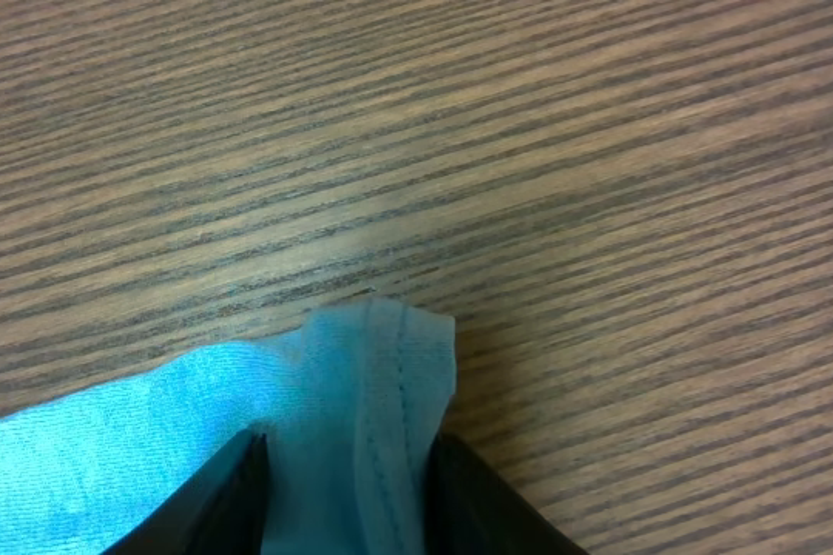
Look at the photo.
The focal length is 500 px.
1. Which way is the cloth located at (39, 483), left or right of the gripper jaws?
left
2. If I'm looking through this camera, how far away is the cloth? No need to be exact.
95mm
3. wrist view, how much up or down to line the jaws with the cloth? No need to be exact.
down by 5mm
